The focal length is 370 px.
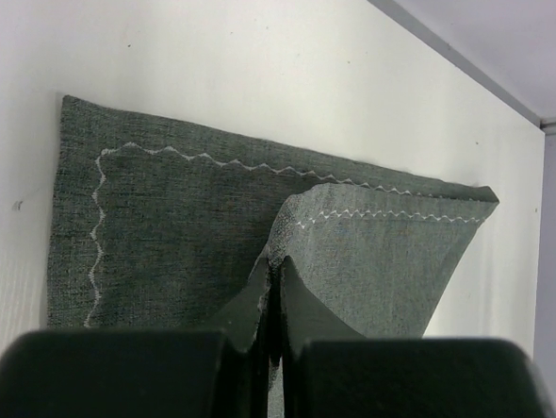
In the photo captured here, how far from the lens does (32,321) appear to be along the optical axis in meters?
0.169

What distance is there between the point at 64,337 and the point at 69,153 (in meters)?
0.168

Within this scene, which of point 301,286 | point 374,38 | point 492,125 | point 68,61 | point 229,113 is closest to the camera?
point 301,286

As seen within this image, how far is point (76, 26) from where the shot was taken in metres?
0.180

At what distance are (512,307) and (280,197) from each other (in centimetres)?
52.2

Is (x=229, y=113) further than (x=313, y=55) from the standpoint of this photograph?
No

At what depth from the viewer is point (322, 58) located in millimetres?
292

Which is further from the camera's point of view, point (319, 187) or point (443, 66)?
point (443, 66)

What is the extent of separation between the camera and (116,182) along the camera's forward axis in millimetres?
192

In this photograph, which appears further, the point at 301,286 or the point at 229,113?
the point at 229,113

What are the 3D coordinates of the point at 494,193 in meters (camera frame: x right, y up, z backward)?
(0.294, 0.020, -0.499)

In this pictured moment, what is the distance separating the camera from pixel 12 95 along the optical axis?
0.164 metres

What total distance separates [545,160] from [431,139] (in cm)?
47.9

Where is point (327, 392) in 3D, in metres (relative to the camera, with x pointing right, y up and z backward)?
(0.004, -0.016, -0.031)

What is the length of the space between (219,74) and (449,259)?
12.99 inches

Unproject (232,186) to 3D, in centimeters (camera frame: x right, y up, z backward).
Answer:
(-3.0, 1.5, -24.1)

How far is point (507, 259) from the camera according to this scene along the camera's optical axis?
1.856 feet

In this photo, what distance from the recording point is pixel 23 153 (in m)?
0.167

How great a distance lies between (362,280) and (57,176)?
0.243 metres

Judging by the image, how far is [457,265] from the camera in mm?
453

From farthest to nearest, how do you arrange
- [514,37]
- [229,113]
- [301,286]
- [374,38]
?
[514,37], [374,38], [229,113], [301,286]

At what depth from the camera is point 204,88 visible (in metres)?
0.226

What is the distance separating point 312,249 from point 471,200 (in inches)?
10.55
